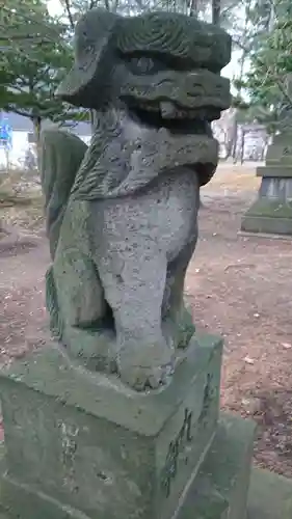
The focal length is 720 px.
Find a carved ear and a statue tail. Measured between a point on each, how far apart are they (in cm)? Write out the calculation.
Carved ear: pixel (88, 57), depth ≈ 134.2 cm
Statue tail: pixel (57, 199), depth ≈ 155.0 cm
Difference in the image plane ≈ 26.3 cm
Depth difference = 155.0 − 134.2 = 20.8 cm
Total distance = √(difference in the image plane² + depth difference²) = √(26.3² + 20.8²) = 33.5 cm
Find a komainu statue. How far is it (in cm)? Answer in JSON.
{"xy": [132, 190], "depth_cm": 138.1}
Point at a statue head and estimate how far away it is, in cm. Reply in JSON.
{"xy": [150, 66], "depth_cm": 134.3}
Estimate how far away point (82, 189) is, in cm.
143.1
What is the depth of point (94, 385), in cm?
149.7
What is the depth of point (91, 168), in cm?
142.2
